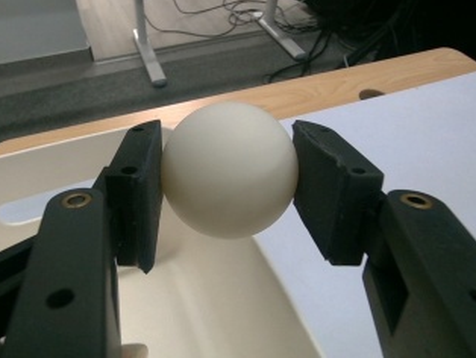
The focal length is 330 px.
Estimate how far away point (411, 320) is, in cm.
6.2
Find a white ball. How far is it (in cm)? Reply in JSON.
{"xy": [229, 158], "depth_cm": 9.9}
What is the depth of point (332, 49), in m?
1.89
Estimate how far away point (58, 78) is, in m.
1.60
